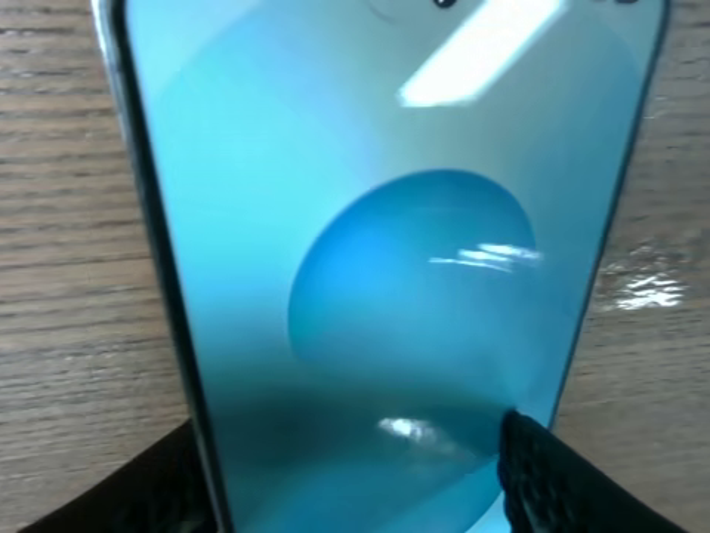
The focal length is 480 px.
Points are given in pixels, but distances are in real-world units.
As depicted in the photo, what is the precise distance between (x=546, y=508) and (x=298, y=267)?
5.6 centimetres

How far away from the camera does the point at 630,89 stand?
0.243 feet

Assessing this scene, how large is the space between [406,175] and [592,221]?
0.124 ft

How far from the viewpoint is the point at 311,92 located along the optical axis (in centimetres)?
6.4

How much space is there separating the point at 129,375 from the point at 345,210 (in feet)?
0.17

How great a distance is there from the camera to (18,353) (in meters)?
0.08

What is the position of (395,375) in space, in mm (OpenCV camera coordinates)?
(7, 19, 85)

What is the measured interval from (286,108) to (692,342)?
0.341 ft

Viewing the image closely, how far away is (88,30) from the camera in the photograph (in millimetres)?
63

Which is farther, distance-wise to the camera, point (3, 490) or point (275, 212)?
point (3, 490)

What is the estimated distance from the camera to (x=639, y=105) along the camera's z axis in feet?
0.25

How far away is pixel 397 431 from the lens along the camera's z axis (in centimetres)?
9.0

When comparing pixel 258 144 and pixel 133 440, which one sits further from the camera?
pixel 133 440

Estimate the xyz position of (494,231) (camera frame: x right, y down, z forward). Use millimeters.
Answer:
(23, -6, 78)

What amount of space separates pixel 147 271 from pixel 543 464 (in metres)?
0.07

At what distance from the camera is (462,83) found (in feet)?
0.22

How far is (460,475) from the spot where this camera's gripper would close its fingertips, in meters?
0.02

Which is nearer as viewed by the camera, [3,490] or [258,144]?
[258,144]

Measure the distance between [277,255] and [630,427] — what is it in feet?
0.34

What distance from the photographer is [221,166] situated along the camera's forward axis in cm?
6.7

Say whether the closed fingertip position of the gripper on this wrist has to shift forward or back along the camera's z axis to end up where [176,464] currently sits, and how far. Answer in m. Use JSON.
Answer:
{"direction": "back", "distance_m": 0.021}

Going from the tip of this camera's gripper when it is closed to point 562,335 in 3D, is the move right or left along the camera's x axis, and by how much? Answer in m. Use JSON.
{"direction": "right", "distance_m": 0.040}

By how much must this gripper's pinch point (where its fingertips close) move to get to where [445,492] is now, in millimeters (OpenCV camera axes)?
(17, 13, 4)

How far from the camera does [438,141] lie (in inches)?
2.75

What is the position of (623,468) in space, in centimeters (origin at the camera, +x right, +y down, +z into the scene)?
(7.3, 5.5, 12.6)
